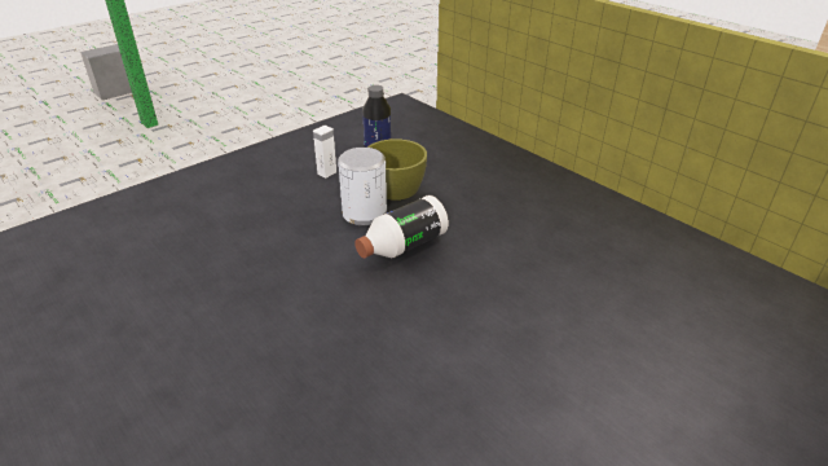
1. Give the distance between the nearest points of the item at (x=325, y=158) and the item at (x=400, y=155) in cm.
6.9
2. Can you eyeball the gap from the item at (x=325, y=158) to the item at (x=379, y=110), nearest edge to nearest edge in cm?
8.7
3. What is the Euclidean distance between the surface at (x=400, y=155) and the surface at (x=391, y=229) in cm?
25.9
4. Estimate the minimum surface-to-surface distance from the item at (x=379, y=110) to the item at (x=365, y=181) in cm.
16.3
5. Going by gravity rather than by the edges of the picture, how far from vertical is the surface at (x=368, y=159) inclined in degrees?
89
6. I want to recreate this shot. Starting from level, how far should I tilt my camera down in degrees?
36
